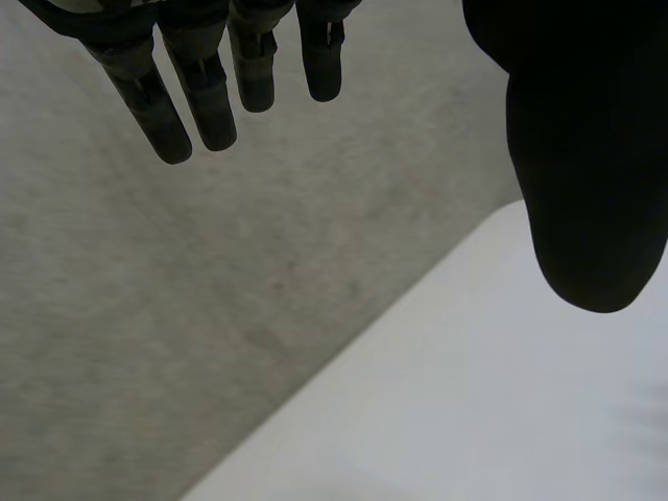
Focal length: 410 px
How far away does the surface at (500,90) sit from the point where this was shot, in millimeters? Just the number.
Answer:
925
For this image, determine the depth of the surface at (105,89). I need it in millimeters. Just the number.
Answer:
556
